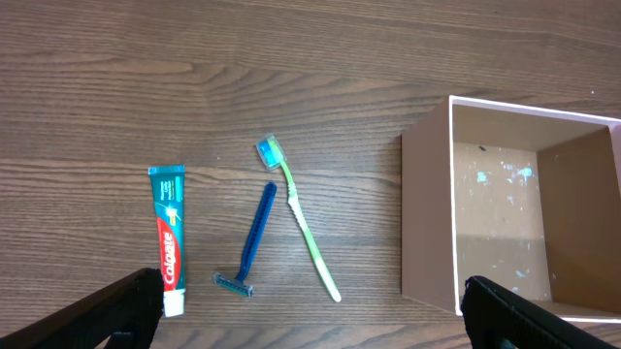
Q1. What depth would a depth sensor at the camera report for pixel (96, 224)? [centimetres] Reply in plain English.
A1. I'd say 30.8 cm.

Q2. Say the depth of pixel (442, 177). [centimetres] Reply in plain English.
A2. Maybe 27.7 cm.

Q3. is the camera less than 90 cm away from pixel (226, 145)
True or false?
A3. True.

